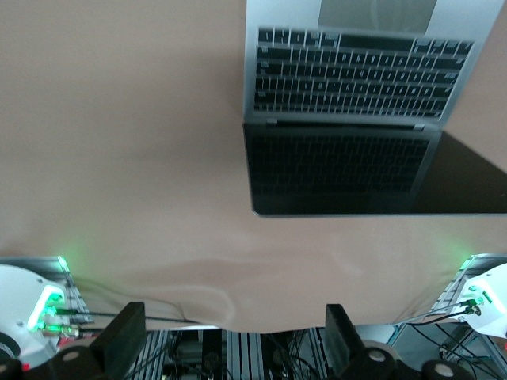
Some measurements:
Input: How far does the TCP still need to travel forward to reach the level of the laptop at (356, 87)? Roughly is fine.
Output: Roughly 10 inches.
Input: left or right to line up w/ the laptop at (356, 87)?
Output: Right.
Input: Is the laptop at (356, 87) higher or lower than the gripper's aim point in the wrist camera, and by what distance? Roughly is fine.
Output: 7 inches up.
